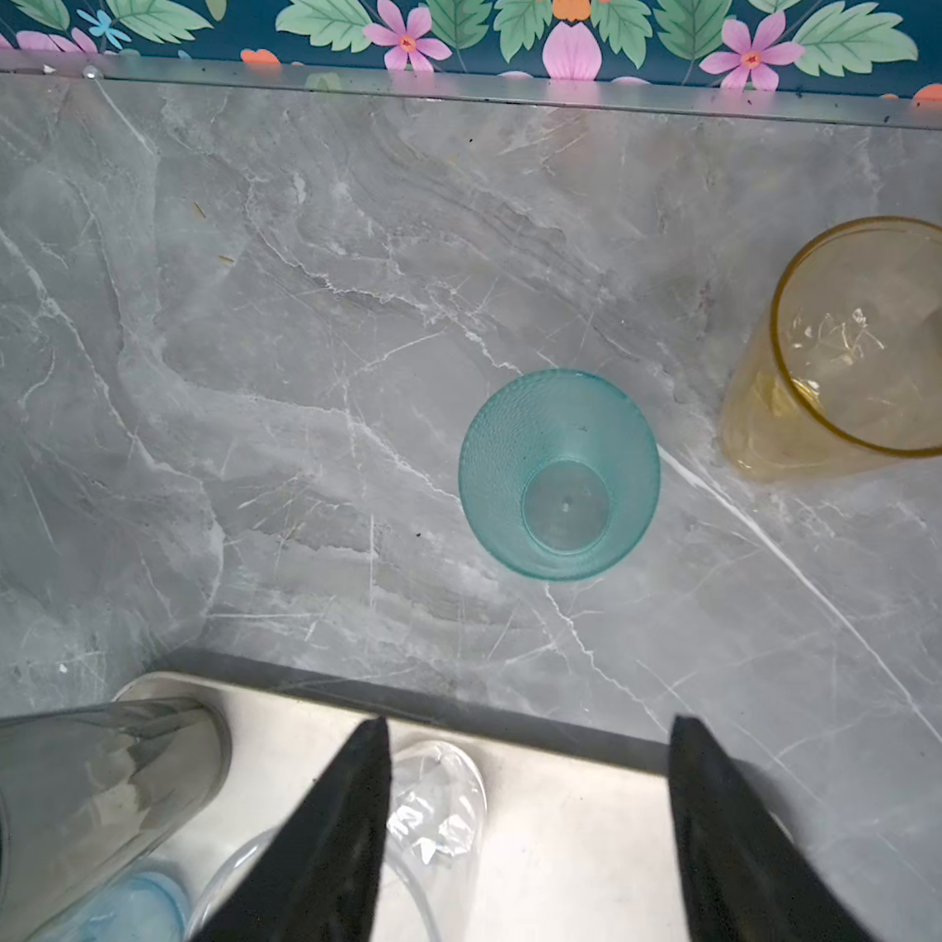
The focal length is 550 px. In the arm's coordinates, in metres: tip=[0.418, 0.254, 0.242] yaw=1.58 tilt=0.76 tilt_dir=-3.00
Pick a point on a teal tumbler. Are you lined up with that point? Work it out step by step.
Teal tumbler: pixel (557, 452)
Where the gripper would land, going straight down: (569, 648)
Offset right in the image: about 0.003 m
Offset up in the image: about 0.076 m
Image right, in the arm's axes = (cos(yaw), sin(yaw)) = (cos(1.58), sin(1.58)) = (-0.009, 1.000)
Image up, in the arm's axes = (-sin(yaw), cos(yaw)) = (-1.000, -0.009)
Move = offset right * image right + offset up * image up = 0.003 * (-0.009, 1.000) + 0.076 * (-1.000, -0.009) = (-0.076, 0.002) m
Goal = tip + move = (0.418, 0.254) + (-0.076, 0.002) = (0.342, 0.256) m
Length of the move = sqrt((-0.076)^2 + 0.002^2) = 0.076 m
Lined up (within 0.02 m)? 0.076 >= 0.02, so no
